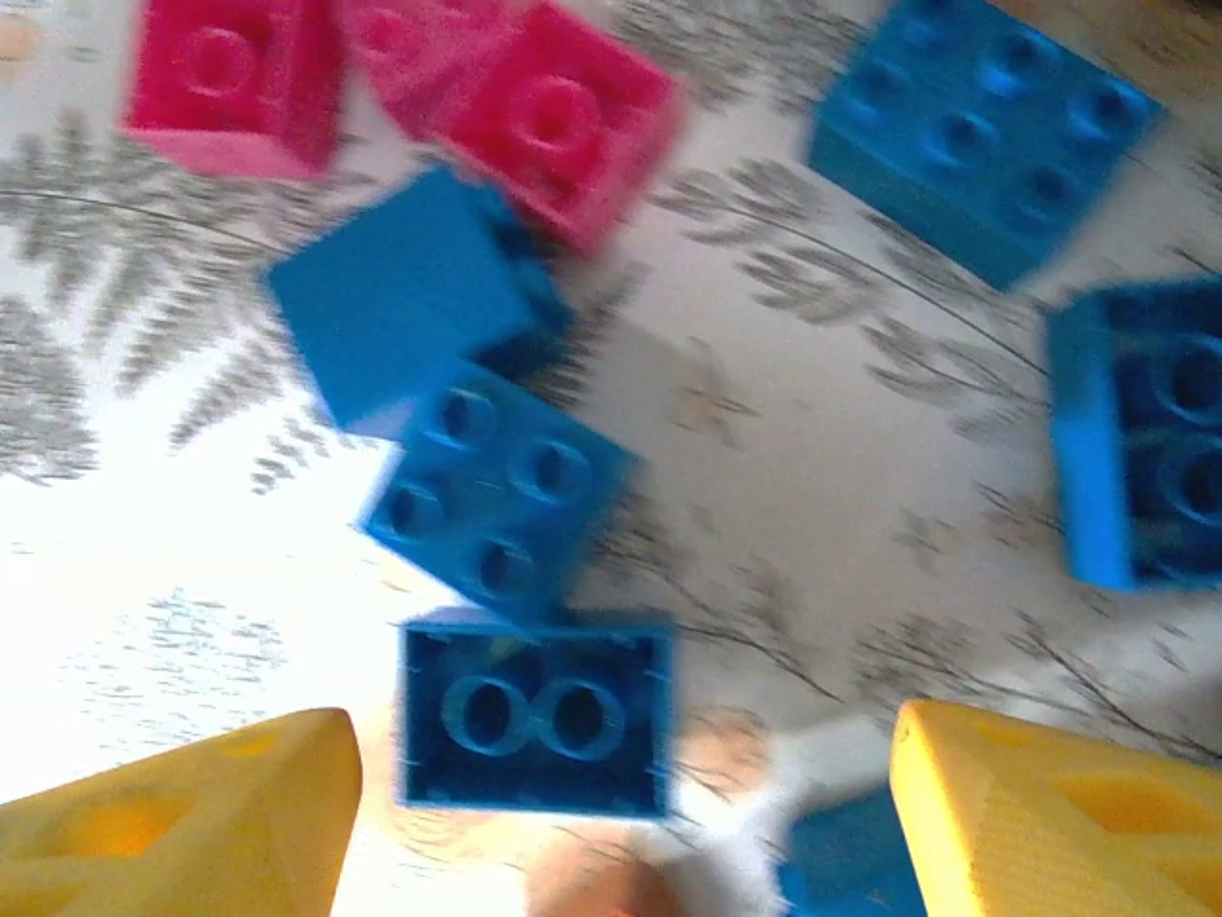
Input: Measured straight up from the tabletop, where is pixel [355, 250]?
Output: 31 millimetres
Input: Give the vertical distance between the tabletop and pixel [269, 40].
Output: 17 millimetres
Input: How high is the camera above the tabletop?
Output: 147 millimetres
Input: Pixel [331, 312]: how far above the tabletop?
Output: 31 millimetres
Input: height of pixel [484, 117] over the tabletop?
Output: 21 millimetres
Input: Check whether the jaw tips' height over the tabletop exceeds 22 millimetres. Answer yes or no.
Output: yes
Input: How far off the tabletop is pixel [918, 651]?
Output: 0 millimetres
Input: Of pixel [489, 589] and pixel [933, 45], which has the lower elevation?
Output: pixel [933, 45]
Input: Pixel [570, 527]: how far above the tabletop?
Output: 38 millimetres
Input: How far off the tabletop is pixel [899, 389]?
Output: 0 millimetres
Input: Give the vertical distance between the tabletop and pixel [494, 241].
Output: 30 millimetres
